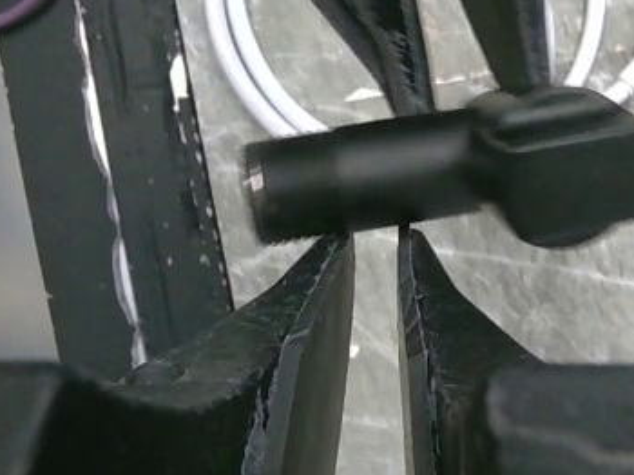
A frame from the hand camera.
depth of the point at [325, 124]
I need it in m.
About 0.499m.
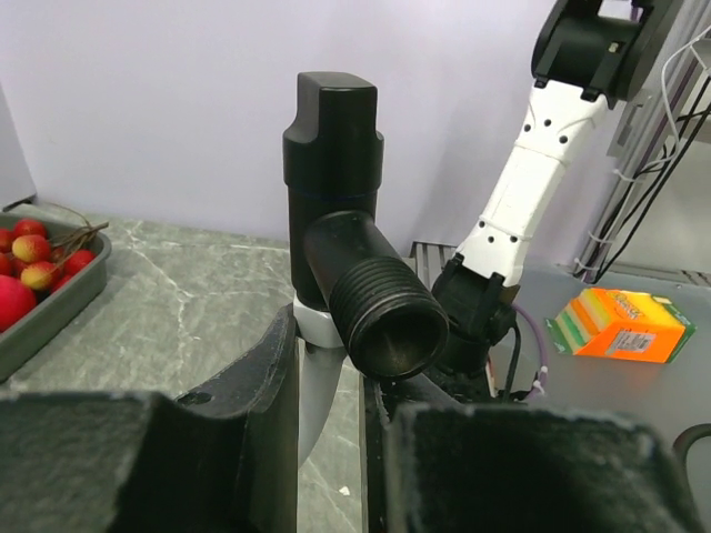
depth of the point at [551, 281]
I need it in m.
About 0.731m.
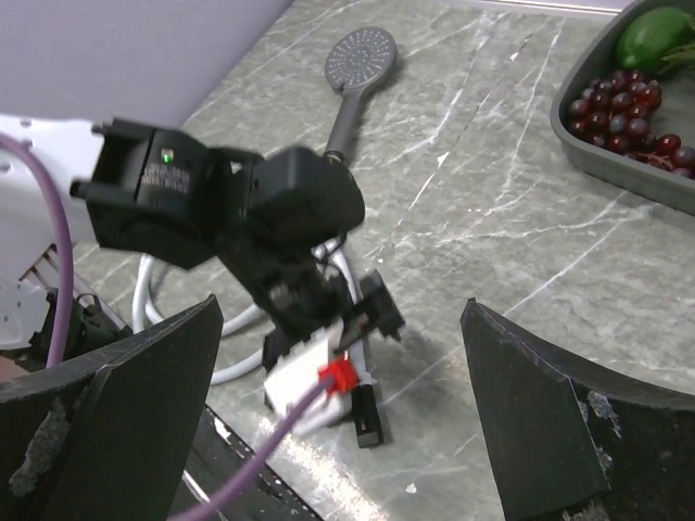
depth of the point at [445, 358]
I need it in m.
About 0.438m.
